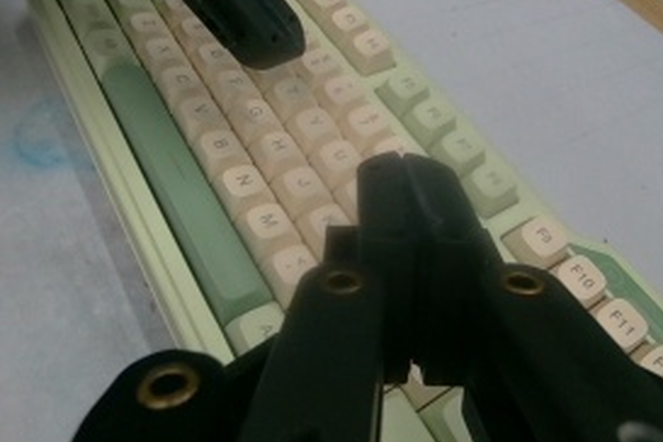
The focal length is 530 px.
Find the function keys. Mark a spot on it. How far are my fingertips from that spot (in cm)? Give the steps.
Where the fingertips would meet: pixel (399, 224), depth ≈ 11.2 cm
Function keys: pixel (576, 273), depth ≈ 18.2 cm
Forward = object depth - fingertip depth = 18.2 - 11.2 = 7.0 cm
Right of the fingertips ≈ 6.7 cm
Down from the fingertips ≈ 2.2 cm
Straight-line distance = √(forward² + right² + down²) = √(7.0² + 6.7² + 2.2²) = 9.9 cm
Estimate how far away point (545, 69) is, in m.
0.327
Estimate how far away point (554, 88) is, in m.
0.316
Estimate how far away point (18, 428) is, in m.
0.152
